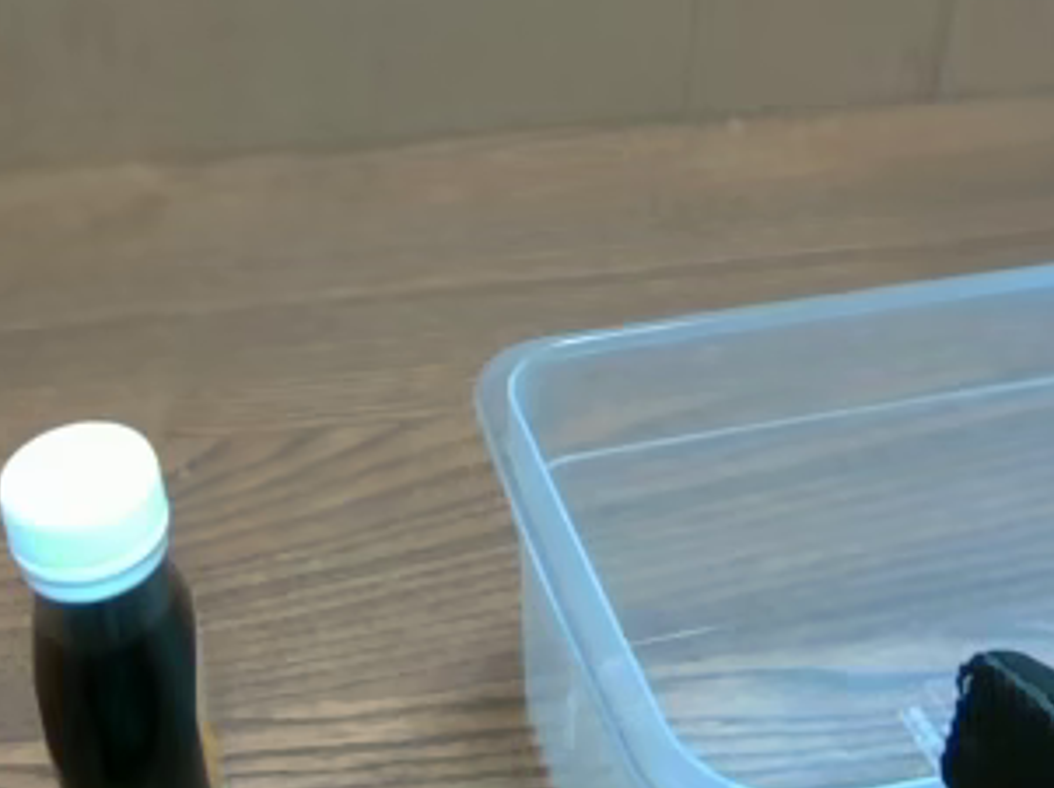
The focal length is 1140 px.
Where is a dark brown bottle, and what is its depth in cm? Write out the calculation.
Position in the image: (85, 492)
Edge pixels: (35, 688), (197, 657)
Apparent span = √((197 - 35)² + (688 - 657)²) = 165 px
Actual span ≈ 3.1 cm
Depth = focal length × actual span / apparent span = 1140 × 3.1 / 165 = 21.4 cm
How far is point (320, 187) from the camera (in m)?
0.58
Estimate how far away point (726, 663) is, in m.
0.31
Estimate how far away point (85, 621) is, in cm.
20.9
